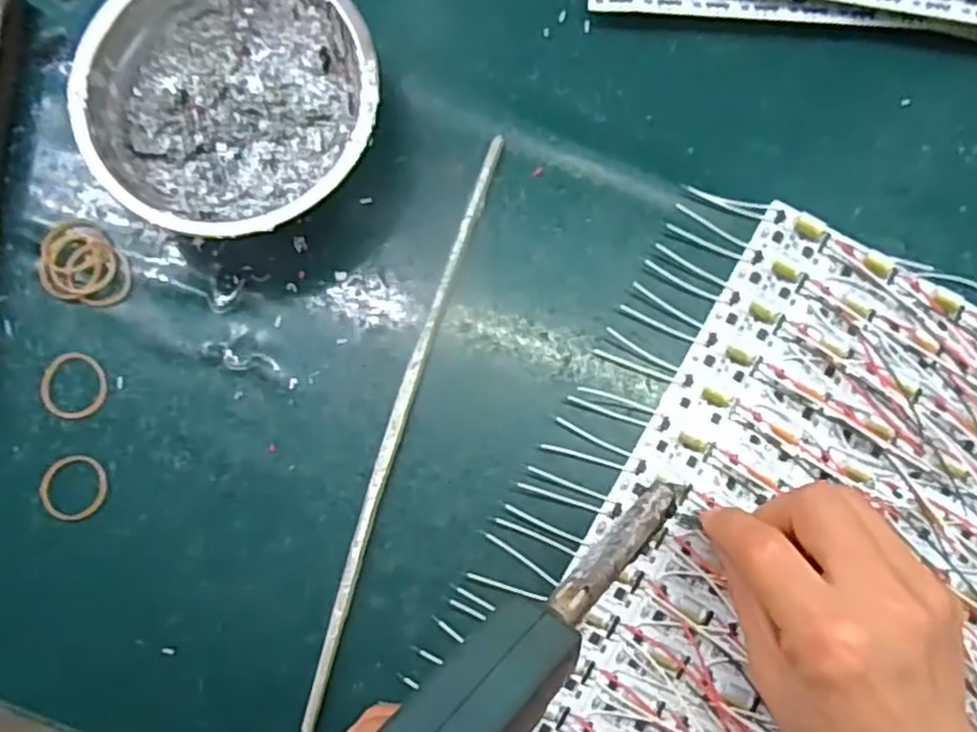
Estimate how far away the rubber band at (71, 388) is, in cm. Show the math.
Edges: (38, 387), (110, 387)
Real size ~ 3.3 cm
Size in pixels = 110 - 38 = 72 px
Focal length ~ 730 px
Distance from the camera = focal length * real size / size in pixels = 730 * 3.3 / 72 = 33.5 cm
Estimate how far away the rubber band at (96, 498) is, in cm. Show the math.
Edges: (37, 488), (110, 488)
Real size ~ 3.3 cm
Size in pixels = 110 - 37 = 73 px
Distance from the camera = focal length * real size / size in pixels = 730 * 3.3 / 73 = 33.0 cm
